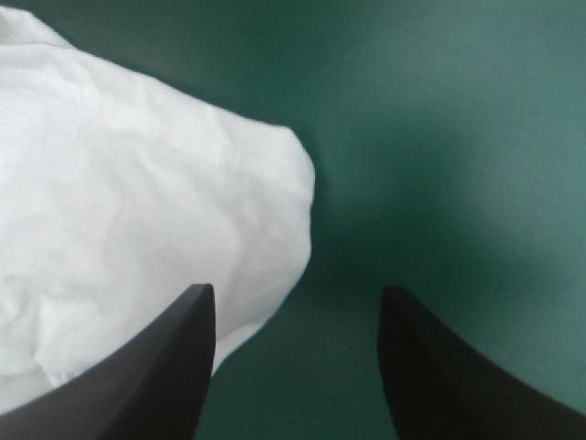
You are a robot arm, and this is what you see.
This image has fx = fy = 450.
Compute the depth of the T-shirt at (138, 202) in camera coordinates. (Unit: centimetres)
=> I'd say 16.4 cm.
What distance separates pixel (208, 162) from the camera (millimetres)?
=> It's roughly 157 mm from the lens.
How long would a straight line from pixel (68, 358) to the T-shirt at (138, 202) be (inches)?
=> approx 2.7 in
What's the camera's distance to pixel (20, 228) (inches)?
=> Somewhere near 7.0 in.
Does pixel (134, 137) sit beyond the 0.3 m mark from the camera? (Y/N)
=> N.
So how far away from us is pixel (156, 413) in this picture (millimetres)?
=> Looks like 76 mm.
